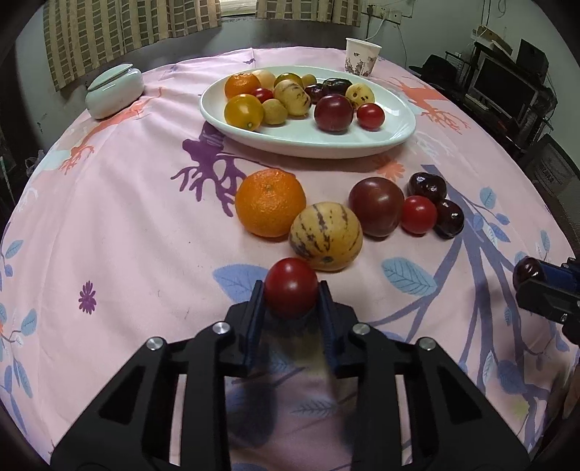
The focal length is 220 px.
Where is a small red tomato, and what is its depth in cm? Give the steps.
Position in the image: (291, 287)
Opposite edges: (290, 318), (292, 257)
Size in pixels = √((292 - 290)² + (318 - 257)²) = 61 px
Real size ≈ 3.1 cm
Distance from the camera = focal length × real size / size in pixels = 220 × 3.1 / 61 = 11.2 cm
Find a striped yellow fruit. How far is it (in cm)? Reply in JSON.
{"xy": [325, 236], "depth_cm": 10.9}
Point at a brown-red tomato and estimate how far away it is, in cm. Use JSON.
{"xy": [376, 205], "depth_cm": 13.1}
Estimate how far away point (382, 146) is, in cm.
16.5
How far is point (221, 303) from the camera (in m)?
0.121
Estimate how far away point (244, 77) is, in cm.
22.5
